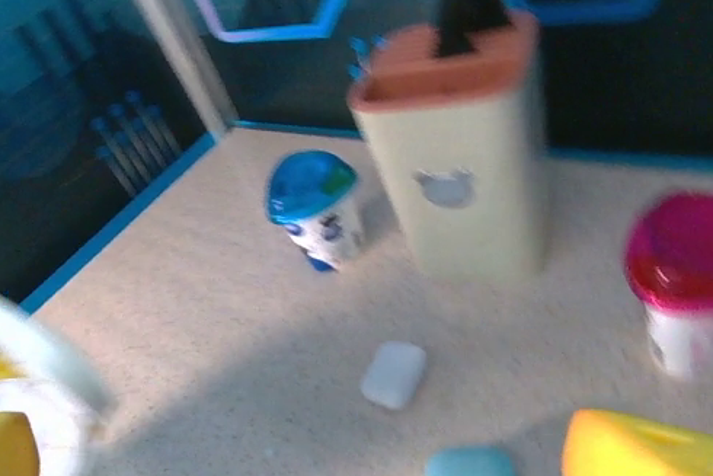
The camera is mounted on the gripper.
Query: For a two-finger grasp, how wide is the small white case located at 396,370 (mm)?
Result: Maybe 43 mm.
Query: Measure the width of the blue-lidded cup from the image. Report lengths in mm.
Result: 91 mm
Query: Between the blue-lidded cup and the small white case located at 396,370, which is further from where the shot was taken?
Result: That's the blue-lidded cup.
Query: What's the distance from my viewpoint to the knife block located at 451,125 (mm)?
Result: Its depth is about 419 mm.
